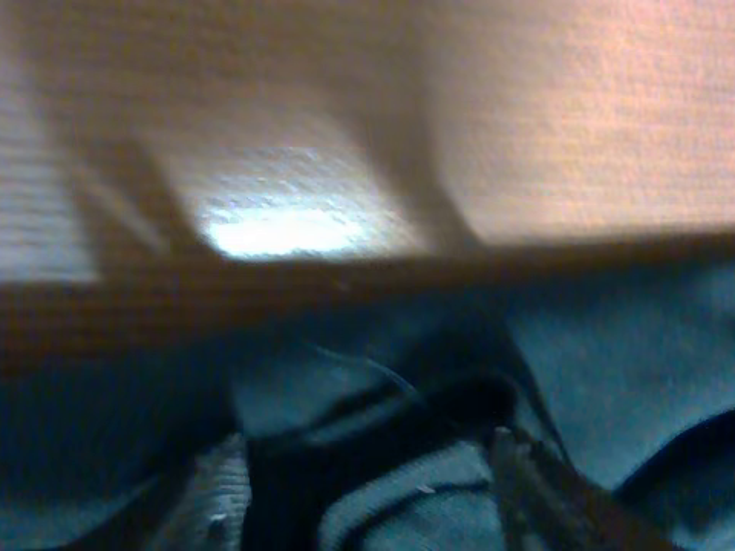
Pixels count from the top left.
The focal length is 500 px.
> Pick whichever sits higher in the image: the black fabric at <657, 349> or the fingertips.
the black fabric at <657, 349>
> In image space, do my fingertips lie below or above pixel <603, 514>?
above
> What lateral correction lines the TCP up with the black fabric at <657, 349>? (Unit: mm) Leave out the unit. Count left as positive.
-79
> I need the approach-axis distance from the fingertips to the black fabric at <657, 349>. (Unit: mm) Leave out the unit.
40
